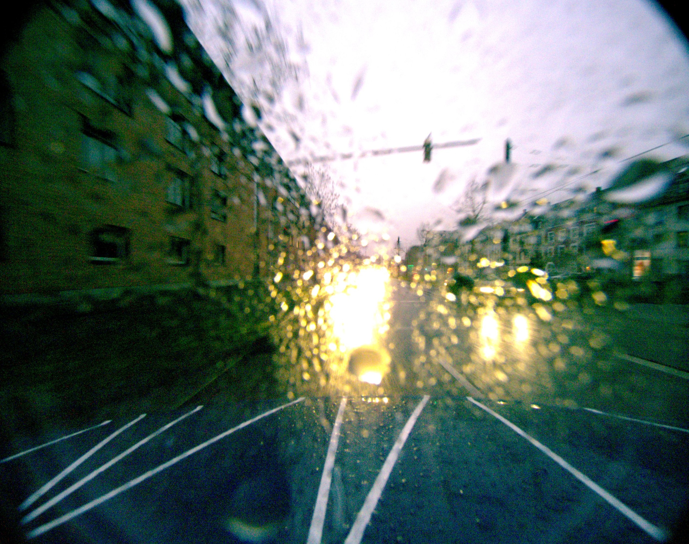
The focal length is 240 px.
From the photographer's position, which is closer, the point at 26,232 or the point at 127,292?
the point at 26,232

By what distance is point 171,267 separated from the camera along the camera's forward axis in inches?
505

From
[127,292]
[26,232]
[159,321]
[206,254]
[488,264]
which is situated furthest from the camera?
[488,264]

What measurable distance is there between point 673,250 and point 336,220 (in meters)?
43.6

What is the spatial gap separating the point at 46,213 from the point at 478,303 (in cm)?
1578

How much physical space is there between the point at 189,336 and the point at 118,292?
7953 millimetres

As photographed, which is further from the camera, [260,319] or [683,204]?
[683,204]

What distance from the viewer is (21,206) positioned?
23.5 ft

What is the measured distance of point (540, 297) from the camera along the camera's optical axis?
11431 millimetres

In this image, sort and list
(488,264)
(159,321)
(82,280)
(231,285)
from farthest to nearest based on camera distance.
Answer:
(488,264) → (231,285) → (82,280) → (159,321)

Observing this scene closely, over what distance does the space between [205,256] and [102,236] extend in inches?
217

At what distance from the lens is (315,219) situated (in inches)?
733

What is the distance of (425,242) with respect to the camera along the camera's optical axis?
3097 centimetres

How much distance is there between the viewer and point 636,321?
22.3 feet

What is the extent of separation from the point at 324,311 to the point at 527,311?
770 cm

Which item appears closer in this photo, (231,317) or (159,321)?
(159,321)

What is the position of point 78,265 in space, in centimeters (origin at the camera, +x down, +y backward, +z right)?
(-34, -866, -957)

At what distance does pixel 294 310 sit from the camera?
9.94 m

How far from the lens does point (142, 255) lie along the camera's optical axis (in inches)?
440

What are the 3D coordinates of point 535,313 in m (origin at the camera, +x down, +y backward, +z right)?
(1.33, -8.36, 6.54)

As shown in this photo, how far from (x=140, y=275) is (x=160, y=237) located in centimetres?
218

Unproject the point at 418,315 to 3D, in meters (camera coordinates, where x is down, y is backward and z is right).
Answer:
(1.41, -8.27, 2.48)

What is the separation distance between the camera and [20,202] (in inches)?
282
